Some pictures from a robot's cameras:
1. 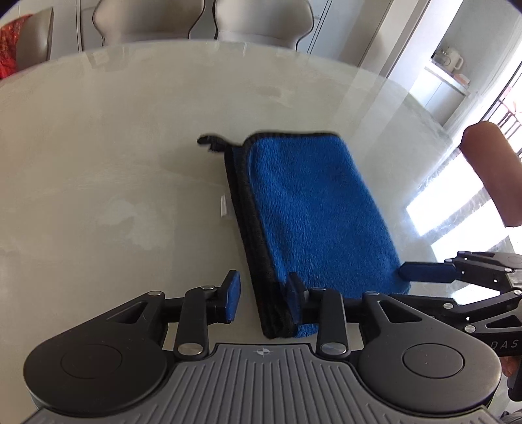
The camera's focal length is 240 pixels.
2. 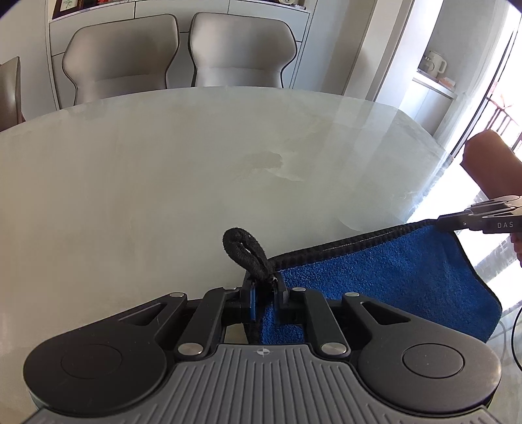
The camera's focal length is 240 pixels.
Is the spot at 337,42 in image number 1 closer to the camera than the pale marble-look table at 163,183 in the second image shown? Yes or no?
no
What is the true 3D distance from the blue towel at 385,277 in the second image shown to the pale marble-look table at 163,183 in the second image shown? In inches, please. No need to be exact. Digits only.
10
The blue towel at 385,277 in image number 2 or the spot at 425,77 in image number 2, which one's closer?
blue towel at 385,277 in image number 2
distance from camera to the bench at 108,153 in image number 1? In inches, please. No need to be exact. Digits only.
8
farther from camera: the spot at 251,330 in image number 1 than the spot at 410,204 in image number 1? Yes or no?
no
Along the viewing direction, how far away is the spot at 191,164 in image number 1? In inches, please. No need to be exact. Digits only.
9
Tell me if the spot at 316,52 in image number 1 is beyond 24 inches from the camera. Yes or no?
yes
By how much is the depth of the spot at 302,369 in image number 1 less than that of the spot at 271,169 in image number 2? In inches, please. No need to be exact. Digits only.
9
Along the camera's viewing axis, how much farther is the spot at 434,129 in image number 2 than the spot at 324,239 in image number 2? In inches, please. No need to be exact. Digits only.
61
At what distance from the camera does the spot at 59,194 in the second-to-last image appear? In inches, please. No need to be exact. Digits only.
7
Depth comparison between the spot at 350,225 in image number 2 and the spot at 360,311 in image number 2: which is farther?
spot at 350,225 in image number 2
